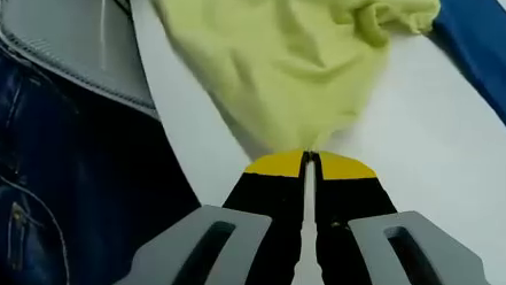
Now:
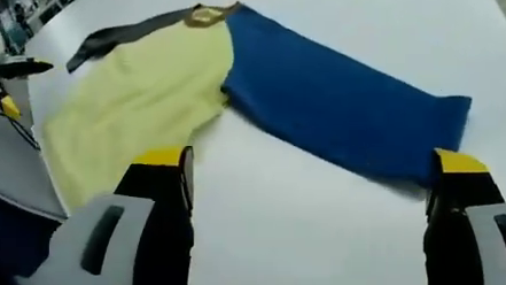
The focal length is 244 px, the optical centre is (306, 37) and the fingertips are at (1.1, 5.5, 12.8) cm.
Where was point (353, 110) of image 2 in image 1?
out of view
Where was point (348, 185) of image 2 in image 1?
out of view
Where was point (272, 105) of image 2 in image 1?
[481, 57]
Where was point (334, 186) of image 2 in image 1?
out of view
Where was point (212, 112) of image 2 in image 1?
[406, 31]
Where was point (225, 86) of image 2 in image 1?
[437, 21]
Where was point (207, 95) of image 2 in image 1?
[403, 14]
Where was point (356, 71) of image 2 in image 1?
out of view
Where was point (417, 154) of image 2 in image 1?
out of view
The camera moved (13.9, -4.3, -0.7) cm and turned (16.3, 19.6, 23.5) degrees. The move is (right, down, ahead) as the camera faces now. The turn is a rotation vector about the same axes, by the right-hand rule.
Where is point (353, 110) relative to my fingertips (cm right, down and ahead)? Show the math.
In image 1: out of view, so can't triangulate
Depth by eye ≈ 22.2 cm
Right of the camera ≈ 4.6 cm
Down from the camera ≈ 7.0 cm
From the fingertips = (right, down, depth) − fingertips = (4.6, 7.0, 22.2) − (1.1, 5.5, 12.8) = (3.5, 1.5, 9.4) cm
If I closed now, would that point be between the fingertips? no
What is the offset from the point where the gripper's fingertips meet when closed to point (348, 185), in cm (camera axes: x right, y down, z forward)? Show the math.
In image 1: out of view, so can't triangulate
Depth by eye ≈ 16.3 cm
Right of the camera ≈ 3.3 cm
Down from the camera ≈ 11.5 cm
From the fingertips = (right, down, depth) − fingertips = (3.3, 11.5, 16.3) − (1.1, 5.5, 12.8) = (2.2, 6.0, 3.5) cm
If I closed now, would that point be between the fingertips? no
